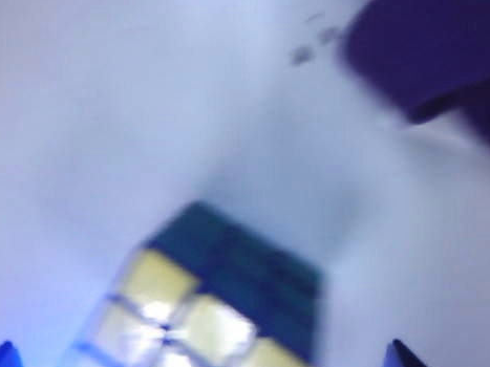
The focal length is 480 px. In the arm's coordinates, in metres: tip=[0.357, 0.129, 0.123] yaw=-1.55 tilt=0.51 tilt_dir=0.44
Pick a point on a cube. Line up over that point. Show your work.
Cube: at (190, 333)
Where the gripper would land: (280, 238)
Error right in the image ≈ -0.015 m
Error up in the image ≈ -0.015 m
Image right, in the arm's axes = (cos(yaw), sin(yaw)) = (cos(-1.55), sin(-1.55)) = (0.021, -1.000)
Image up, in the arm's axes = (-sin(yaw), cos(yaw)) = (1.000, 0.021)
Move = error right × image right + error up × image up = -0.015 × (0.021, -1.000) + (-0.015) × (1.000, 0.021) = (-0.015, 0.015) m
Target = tip + move = (0.357, 0.129) + (-0.015, 0.015) = (0.342, 0.144) m
Length of the move = √((-0.015)² + 0.015²) = 0.021 m
Lined up before the move (within 0.02 m)? 0.021 ≥ 0.02, so no
